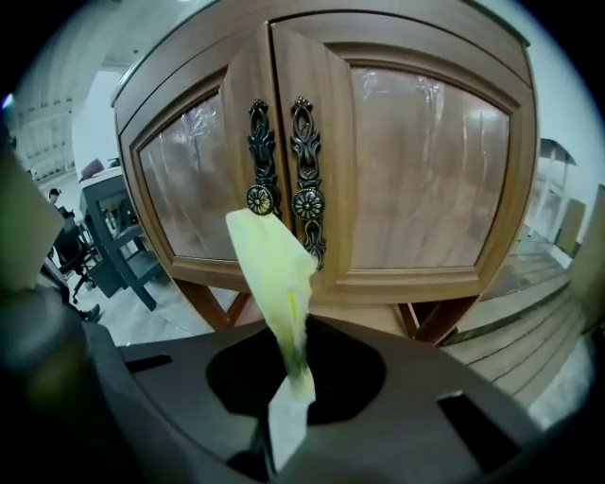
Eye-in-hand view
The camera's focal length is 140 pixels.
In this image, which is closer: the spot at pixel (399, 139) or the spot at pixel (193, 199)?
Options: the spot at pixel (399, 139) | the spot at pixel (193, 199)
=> the spot at pixel (399, 139)
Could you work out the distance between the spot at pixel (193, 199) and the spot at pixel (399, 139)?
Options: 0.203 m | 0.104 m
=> 0.203 m
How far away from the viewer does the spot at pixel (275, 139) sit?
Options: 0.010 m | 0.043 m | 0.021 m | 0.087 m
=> 0.087 m
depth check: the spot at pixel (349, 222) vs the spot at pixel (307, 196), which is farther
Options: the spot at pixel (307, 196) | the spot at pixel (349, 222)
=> the spot at pixel (349, 222)
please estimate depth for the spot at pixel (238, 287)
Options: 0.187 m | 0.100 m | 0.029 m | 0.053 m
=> 0.187 m
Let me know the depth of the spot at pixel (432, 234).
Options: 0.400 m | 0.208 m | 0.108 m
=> 0.108 m
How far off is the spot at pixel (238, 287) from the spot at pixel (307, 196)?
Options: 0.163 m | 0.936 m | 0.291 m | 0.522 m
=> 0.163 m
